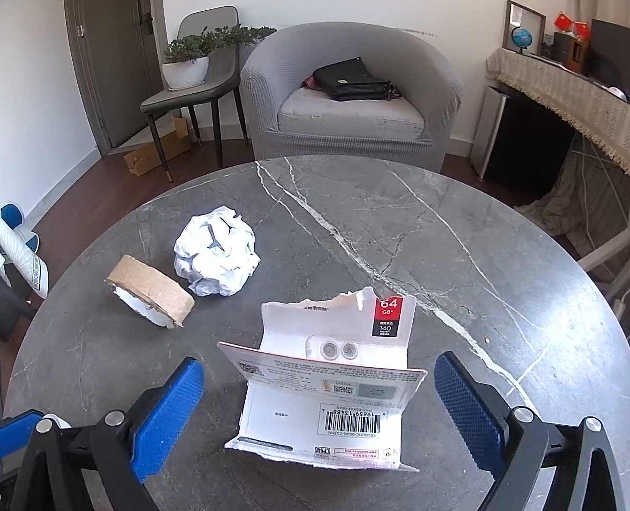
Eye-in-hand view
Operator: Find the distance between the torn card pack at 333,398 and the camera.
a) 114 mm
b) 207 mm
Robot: a
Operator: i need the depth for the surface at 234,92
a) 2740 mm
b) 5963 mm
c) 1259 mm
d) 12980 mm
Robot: c
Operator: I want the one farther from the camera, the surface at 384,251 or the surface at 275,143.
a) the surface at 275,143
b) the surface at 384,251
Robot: a
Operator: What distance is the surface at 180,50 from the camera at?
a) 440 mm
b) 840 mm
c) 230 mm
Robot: b
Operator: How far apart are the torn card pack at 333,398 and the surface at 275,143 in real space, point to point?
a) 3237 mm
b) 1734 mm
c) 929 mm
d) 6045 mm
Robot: c
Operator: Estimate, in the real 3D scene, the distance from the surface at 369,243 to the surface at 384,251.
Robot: 12 mm
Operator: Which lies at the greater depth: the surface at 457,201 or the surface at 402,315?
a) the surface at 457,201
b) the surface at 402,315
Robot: a
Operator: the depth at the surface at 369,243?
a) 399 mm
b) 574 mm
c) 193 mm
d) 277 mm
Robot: c
